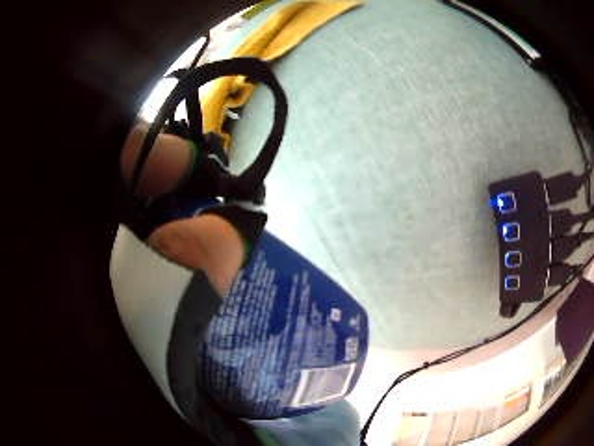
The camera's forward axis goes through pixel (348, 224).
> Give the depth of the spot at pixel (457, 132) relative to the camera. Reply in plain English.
The camera is 0.07 m from the spot at pixel (457, 132).
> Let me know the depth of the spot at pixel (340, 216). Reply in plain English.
About 0.15 m.
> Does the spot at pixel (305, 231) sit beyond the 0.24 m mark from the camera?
No.
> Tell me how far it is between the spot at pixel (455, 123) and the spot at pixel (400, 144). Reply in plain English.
About 0.05 m apart.
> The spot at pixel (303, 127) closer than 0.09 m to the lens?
No.
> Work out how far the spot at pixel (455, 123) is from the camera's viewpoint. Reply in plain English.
Roughly 0.07 m from the viewpoint.
